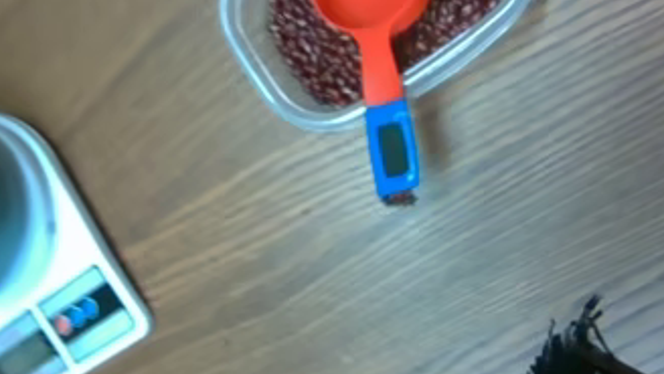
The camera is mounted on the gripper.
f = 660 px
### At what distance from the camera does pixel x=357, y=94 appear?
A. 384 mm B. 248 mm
A

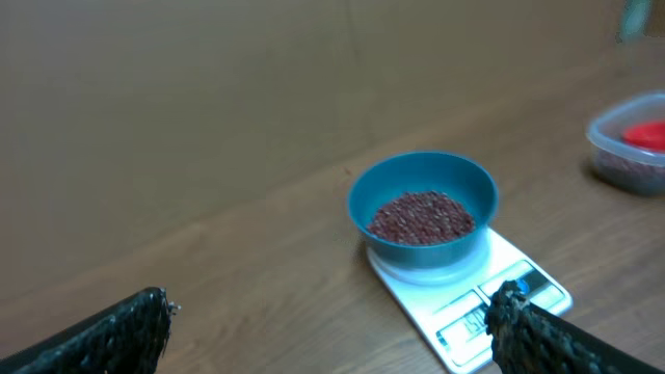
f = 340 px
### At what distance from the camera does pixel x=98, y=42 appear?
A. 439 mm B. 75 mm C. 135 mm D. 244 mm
A

